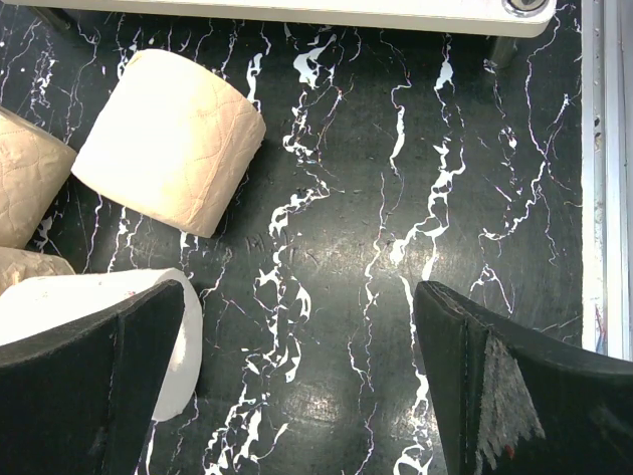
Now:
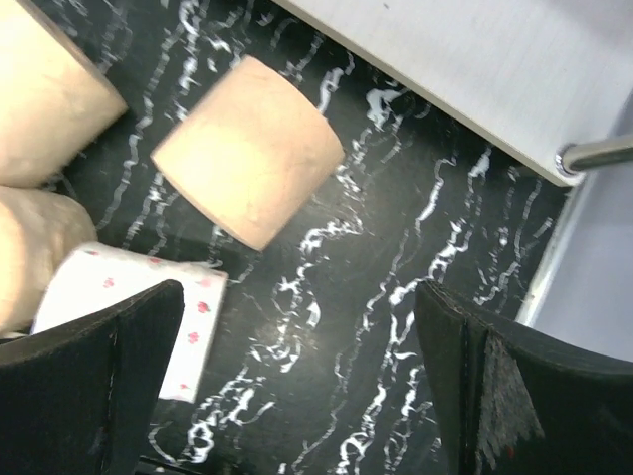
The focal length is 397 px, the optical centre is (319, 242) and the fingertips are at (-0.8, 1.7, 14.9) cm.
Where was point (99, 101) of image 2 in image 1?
[34, 146]
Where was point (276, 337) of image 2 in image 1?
[270, 341]
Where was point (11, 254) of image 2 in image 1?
out of view
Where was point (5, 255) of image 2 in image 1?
out of view
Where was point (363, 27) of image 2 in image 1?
out of view
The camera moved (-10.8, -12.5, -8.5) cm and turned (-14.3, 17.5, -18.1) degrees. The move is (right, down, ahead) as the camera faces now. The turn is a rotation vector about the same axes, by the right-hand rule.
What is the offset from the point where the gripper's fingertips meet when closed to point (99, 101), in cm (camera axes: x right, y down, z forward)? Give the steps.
Match in image 1: (34, 146)
Lens distortion: small
With the camera's turn undone = (34, 146) rotated by (14.3, -17.5, 18.1) degrees = (-191, -192)
Parallax in y = -192 - 101 = -293 px
Pixels from centre = -192 - 242 = -434 px
Depth = (focal length * move down - pixels from centre * move ahead) / parallax = (397 * (-12.5) - (-434) * (-8.5)) / (-293) = (-4962.5 - 3689) / (-293) = -8651.5 / (-293) = 29.5 cm
Right of the camera ~ -16.5 cm
Down from the camera ~ -10.6 cm
From the fingertips = (right, down, depth) - fingertips = (-16.5, -10.6, 29.5) - (-0.8, 1.7, 14.9) = (-15.7, -12.3, 14.6) cm
Between the fingers? no
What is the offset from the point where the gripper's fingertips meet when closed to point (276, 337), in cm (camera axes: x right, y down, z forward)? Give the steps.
Match in image 1: (270, 341)
Lens distortion: small
With the camera's turn undone = (270, 341) rotated by (14.3, -17.5, 18.1) degrees = (127, 204)
Parallax in x = 127 - 276 = -149 px
Pixels from centre = 127 - 319 = -192 px
Depth = (focal length * move right - pixels from centre * move ahead) / parallax = (397 * (-10.8) - (-192) * (-8.5)) / (-149) = (-4287.6 - 1632) / (-149) = -5919.6 / (-149) = 39.7 cm
Right of the camera = (x - centre x) * depth / focal length = (276 - 319) * 39.7 / 397 = -4.3 cm
Down from the camera = (y - centre y) * depth / focal length = (337 - 242) * 39.7 / 397 = 9.5 cm
From the fingertips = (right, down, depth) - fingertips = (-4.3, 9.5, 39.7) - (-0.8, 1.7, 14.9) = (-3.5, 7.8, 24.8) cm
Between the fingers? no
